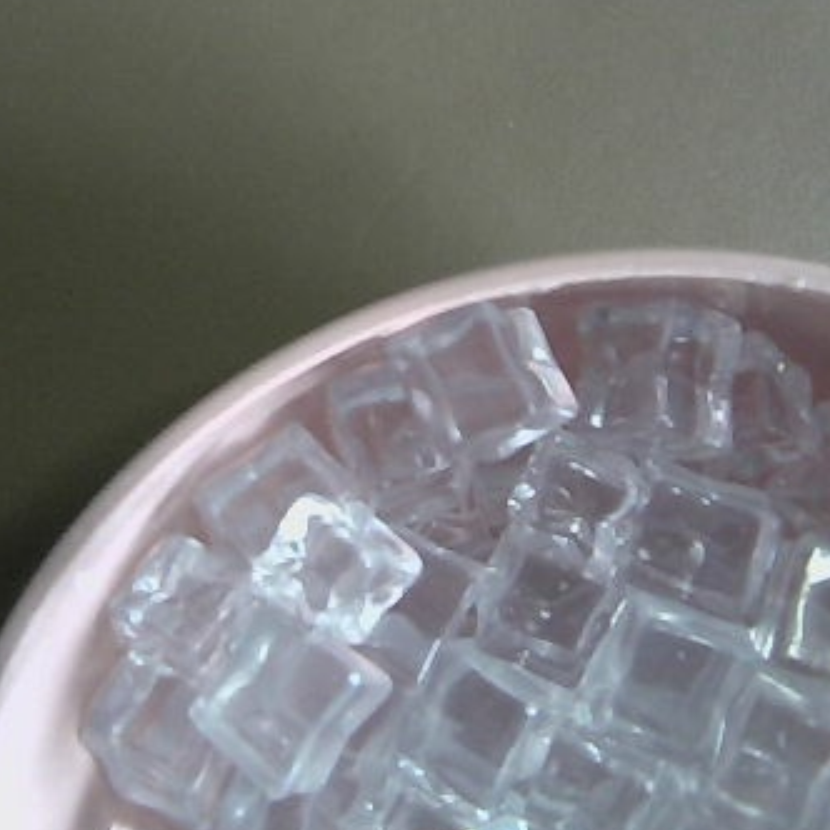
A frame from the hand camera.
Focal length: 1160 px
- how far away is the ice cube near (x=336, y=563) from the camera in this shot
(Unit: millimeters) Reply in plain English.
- 192 mm from the camera.
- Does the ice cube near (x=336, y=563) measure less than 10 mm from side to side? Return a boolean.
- false
